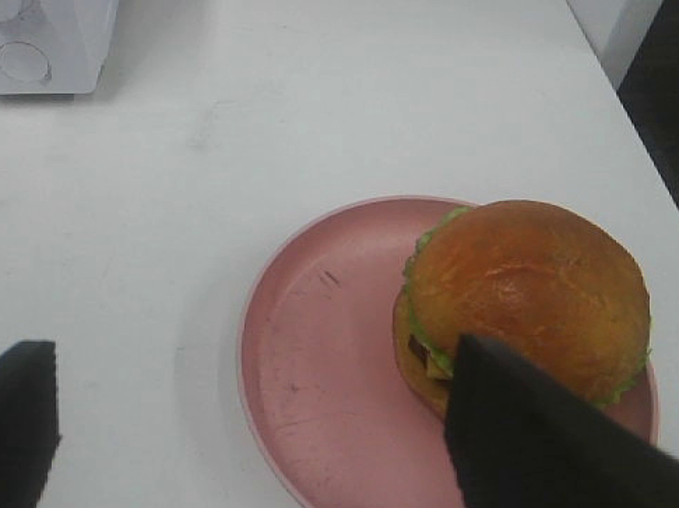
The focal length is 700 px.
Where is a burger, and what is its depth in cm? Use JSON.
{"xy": [528, 299], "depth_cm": 29.8}
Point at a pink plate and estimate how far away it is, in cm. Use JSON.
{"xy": [316, 388], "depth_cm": 37.3}
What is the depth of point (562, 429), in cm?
8.7
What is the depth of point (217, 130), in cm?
51.3
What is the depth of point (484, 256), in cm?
31.2
